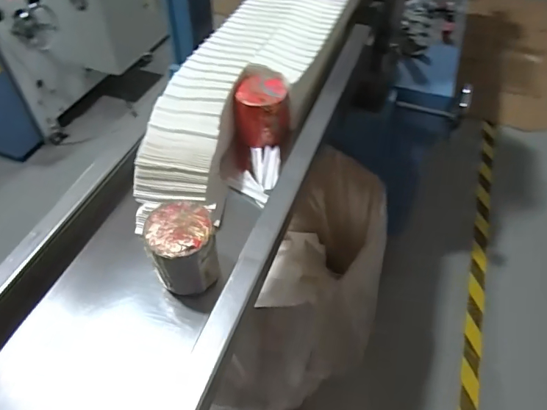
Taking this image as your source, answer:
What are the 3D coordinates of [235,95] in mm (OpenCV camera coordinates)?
(-62, -179, 690)

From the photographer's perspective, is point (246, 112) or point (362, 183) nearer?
point (246, 112)

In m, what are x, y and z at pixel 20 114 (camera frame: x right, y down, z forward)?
(-1.147, -0.408, 1.915)

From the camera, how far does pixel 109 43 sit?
2121mm

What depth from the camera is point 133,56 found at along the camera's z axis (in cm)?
224.5

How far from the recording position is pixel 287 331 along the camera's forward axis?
31.74 inches

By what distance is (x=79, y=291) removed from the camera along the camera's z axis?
0.571 metres

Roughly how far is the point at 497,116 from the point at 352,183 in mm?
1586

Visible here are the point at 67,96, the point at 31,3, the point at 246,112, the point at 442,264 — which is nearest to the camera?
the point at 246,112

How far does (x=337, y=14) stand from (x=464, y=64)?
2.026m

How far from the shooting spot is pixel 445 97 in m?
1.148

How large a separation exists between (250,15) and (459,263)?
3.954ft

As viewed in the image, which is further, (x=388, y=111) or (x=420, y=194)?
(x=420, y=194)

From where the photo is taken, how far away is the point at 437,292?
1.522m

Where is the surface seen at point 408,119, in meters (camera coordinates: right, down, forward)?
(0.351, -0.223, 1.104)

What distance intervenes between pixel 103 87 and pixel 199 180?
6.222 ft

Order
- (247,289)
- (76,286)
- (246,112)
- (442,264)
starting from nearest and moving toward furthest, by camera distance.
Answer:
(247,289), (76,286), (246,112), (442,264)

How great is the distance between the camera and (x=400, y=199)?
1350mm

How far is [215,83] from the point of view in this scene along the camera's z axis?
2.237 feet

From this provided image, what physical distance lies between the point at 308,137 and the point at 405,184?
74.7 centimetres

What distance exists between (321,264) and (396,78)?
582 mm

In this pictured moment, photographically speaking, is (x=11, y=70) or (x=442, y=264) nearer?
(x=442, y=264)

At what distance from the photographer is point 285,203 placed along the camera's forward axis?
588 mm
